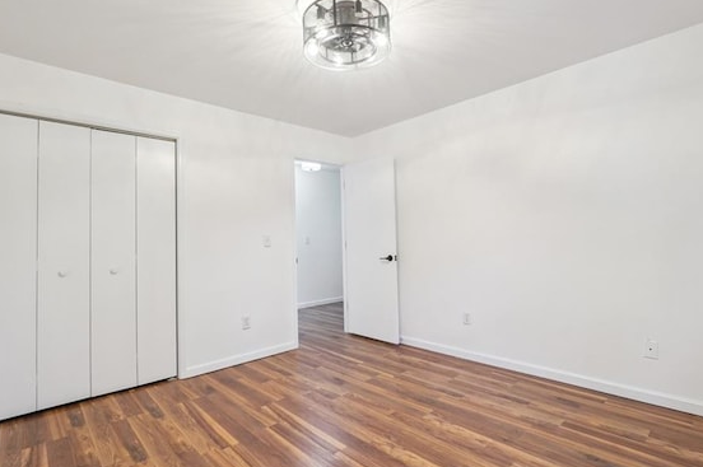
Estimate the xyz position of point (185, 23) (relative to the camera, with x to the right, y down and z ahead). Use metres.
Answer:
(-0.96, -1.20, 2.06)

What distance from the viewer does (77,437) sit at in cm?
204

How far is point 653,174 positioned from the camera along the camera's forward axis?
242cm

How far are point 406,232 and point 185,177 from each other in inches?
88.4

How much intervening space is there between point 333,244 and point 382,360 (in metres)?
3.44

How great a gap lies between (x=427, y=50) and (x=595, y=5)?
3.05 feet

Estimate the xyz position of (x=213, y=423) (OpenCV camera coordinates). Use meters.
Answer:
(-0.89, 1.22, 2.21)

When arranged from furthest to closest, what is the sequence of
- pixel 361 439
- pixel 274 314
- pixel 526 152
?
pixel 274 314 > pixel 526 152 > pixel 361 439

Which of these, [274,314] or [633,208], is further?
[274,314]

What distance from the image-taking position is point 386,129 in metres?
4.13

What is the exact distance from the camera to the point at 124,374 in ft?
8.86

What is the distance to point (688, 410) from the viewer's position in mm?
2255

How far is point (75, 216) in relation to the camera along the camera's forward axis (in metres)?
2.53

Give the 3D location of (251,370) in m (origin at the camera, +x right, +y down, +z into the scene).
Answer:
(-0.90, 1.24, 3.11)

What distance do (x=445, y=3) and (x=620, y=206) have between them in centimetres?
182

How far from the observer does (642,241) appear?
8.01ft

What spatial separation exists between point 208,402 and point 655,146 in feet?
11.6

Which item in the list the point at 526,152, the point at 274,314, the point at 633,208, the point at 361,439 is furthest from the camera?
the point at 274,314

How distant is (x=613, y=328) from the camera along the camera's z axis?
2.55 metres

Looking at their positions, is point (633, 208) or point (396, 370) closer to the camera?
point (633, 208)

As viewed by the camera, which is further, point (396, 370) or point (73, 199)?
point (396, 370)

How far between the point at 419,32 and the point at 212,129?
2006mm

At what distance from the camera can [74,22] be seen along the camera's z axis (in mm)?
2016
